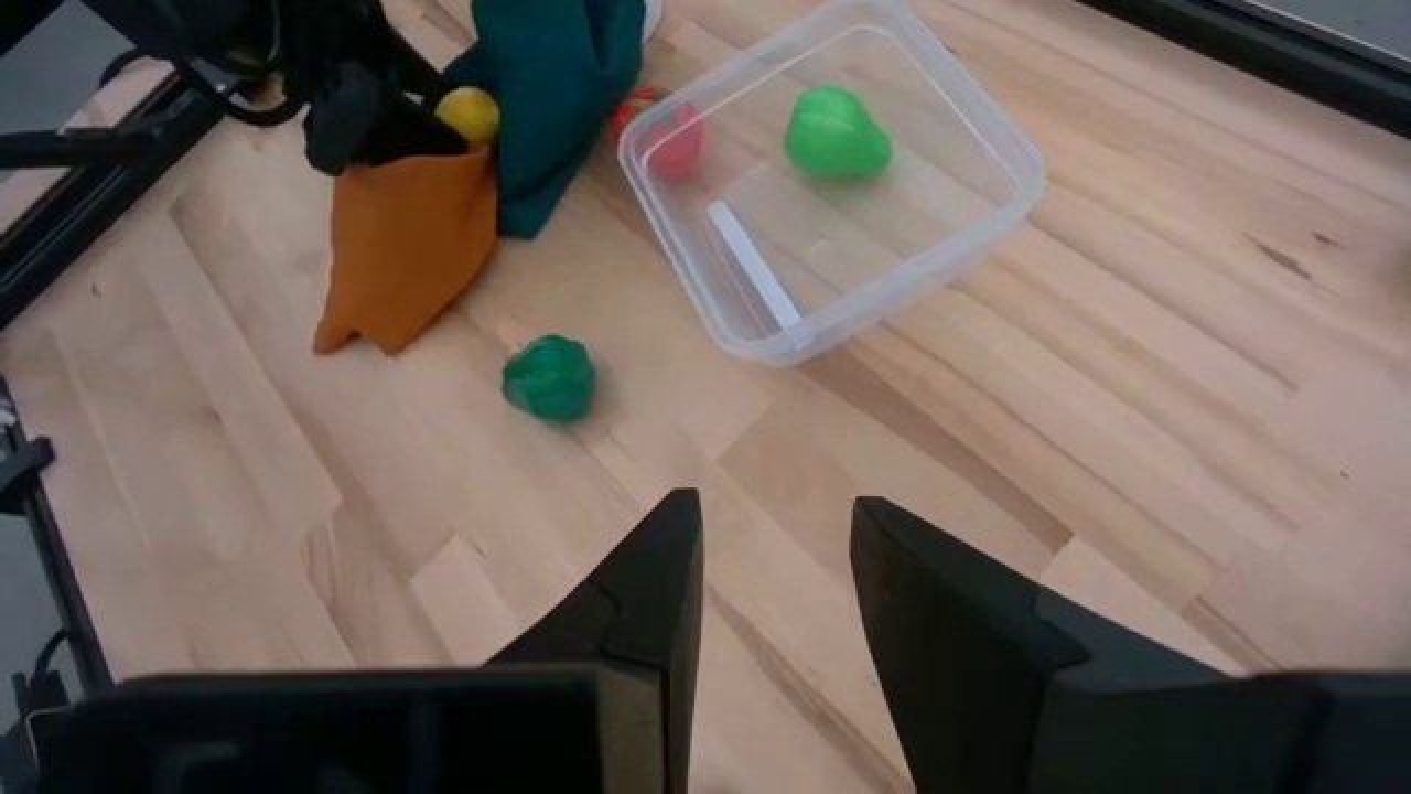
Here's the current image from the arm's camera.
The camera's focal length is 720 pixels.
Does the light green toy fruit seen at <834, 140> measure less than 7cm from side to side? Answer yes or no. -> yes
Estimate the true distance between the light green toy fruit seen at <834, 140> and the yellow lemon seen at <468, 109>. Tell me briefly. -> Estimated: 26.2cm.
